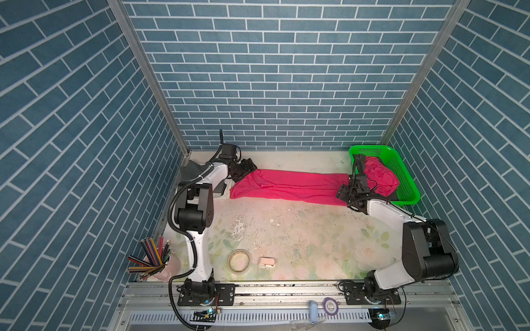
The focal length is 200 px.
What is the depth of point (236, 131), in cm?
116.2
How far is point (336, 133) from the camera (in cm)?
117.5
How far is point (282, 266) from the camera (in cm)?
82.2
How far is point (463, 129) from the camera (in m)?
0.72
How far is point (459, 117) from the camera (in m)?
0.73
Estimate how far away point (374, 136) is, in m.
1.20
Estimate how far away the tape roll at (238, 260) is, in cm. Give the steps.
Physical span ≈ 8.5 cm
Edges: (231, 253), (246, 268)
Apparent span = √((246 - 231)² + (268 - 253)²) = 21 px
Distance from the camera = focal length · physical span / apparent span = 200 · 8.5 / 21 = 81.0 cm
